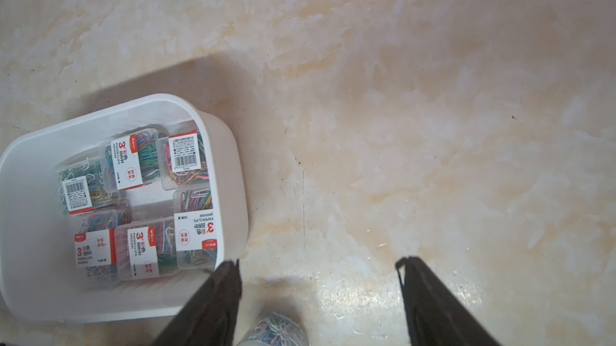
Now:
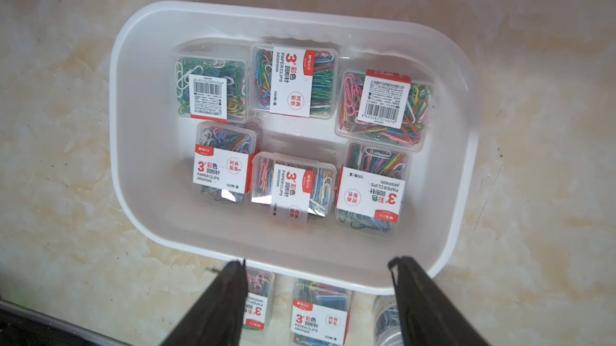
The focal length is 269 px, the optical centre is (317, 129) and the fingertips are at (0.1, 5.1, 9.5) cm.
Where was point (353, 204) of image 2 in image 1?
[186, 243]
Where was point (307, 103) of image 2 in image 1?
[138, 173]
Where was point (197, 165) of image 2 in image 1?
[77, 251]
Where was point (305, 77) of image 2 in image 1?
[133, 155]
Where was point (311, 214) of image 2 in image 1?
[160, 264]
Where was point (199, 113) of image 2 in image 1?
[74, 208]
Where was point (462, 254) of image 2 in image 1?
[303, 261]
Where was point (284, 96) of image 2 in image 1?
[123, 173]
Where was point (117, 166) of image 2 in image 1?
[1, 269]
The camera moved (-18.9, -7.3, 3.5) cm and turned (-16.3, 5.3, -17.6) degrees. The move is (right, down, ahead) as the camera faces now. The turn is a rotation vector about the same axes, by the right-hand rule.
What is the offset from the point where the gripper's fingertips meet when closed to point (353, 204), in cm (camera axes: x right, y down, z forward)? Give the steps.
Match in image 1: (186, 243)
Lens distortion: small
Without the rotation = (186, 243) rotated by (16.3, -5.3, 17.6) degrees = (145, 118)
Disparity in x = 145 − 353 = -208 px
Pixels from centre = 145 − 317 = -172 px
Depth = (focal length × move right − pixels from centre × move ahead) ÷ disparity = (269 × (-18.9) − (-172) × 3.5) ÷ (-208) = (-5084.1 − (-602)) ÷ (-208) = -4482.1 ÷ (-208) = 21.5 cm
Right of the camera ≈ 2.9 cm
Down from the camera ≈ 5.6 cm
From the fingertips = (right, down, depth) − fingertips = (2.9, 5.6, 21.5) − (0.1, 5.1, 9.5) = (2.8, 0.5, 12.0) cm
Between the fingers? no
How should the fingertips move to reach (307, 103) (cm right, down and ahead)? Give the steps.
Match in image 1: (138, 173)
Lens distortion: small
Without the rotation = (138, 173) rotated by (16.3, -5.3, 17.6) degrees = (102, 32)
Disparity in x = 102 − 307 = -205 px
Pixels from centre = 102 − 317 = -215 px
Depth = (focal length × move right − pixels from centre × move ahead) ÷ disparity = (269 × (-18.9) − (-215) × 3.5) ÷ (-205) = (-5084.1 − (-752.5)) ÷ (-205) = -4331.6 ÷ (-205) = 21.1 cm
Right of the camera = (x − centre x) × depth ÷ focal length = (307 − 317) × 21.1 ÷ 269 = -0.8 cm
Down from the camera = (y − centre y) × depth ÷ focal length = (103 − 129) × 21.1 ÷ 269 = -2.0 cm
From the fingertips = (right, down, depth) − fingertips = (-0.8, -2.0, 21.1) − (0.1, 5.1, 9.5) = (-0.9, -7.1, 11.6) cm
Between the fingers? no
